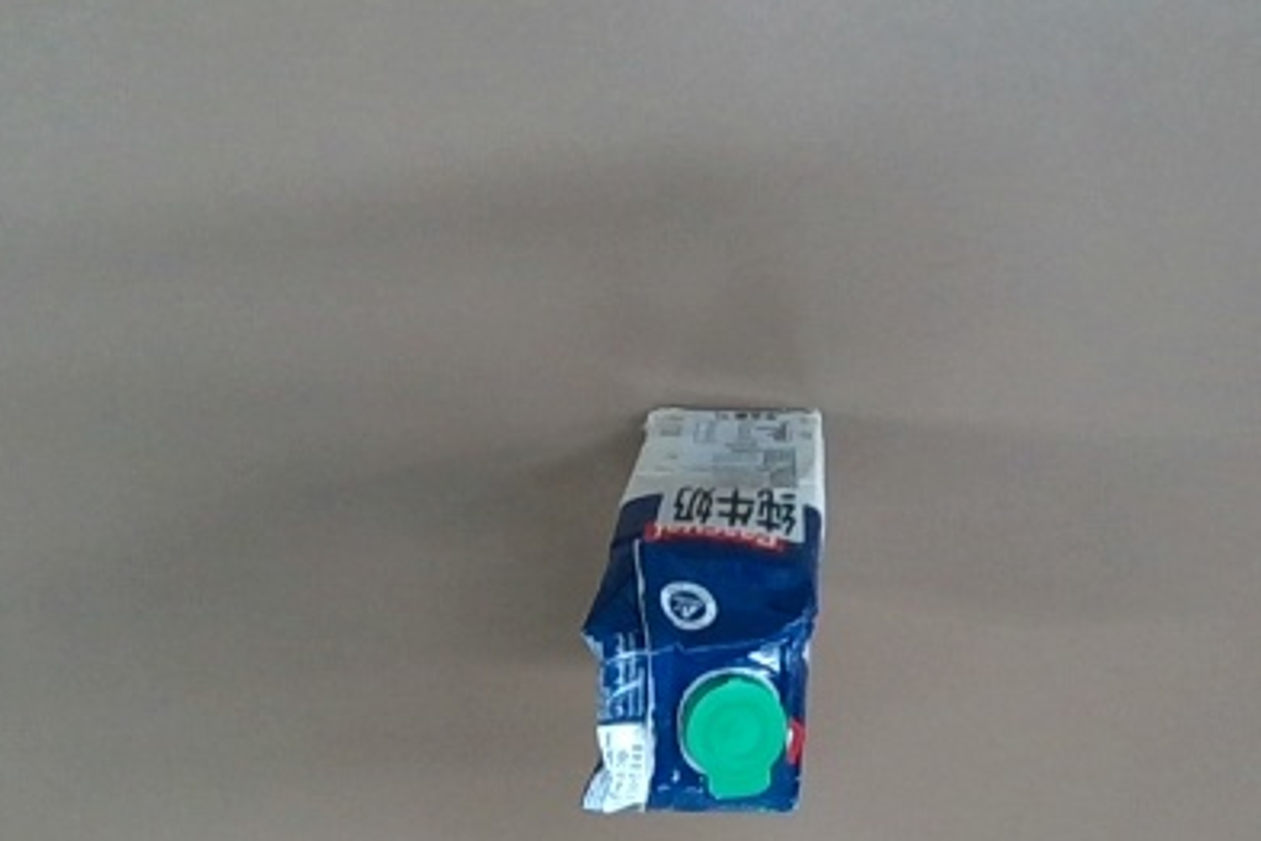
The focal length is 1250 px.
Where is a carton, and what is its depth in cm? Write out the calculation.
Position in the image: (720, 621)
Opposite edges: (593, 604), (817, 619)
Size in the image = sqrt((817 - 593)^2 + (619 - 604)^2) = 225 px
True size ≈ 6.8 cm
Distance from the camera = focal length * true size / size in the image = 1250 * 6.8 / 225 = 37.8 cm
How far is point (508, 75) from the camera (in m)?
0.502
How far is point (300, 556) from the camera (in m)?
0.573
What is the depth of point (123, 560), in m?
0.575
